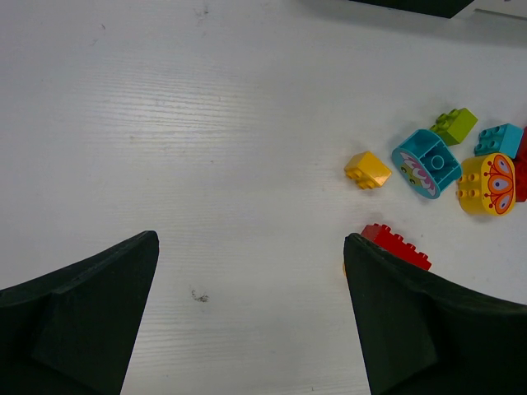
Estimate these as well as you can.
Prompt: Suppose the small green brick at <453, 127> and the orange-yellow lego at <365, 168> swapped positions. From the camera's view, which side of the small green brick at <453, 127> would the orange-yellow lego at <365, 168> sit on, left or right?
Response: right

Prompt: To spot the orange-yellow lego at <365, 168> near the beginning of an edge-to-edge sweep of the photo, should the sweep begin at the right or left edge?
Response: right

Prompt: If horizontal pixel positions are counted from the image's right edge, is the small green brick at <453, 127>'s value smaller or larger than the gripper's?
Response: smaller

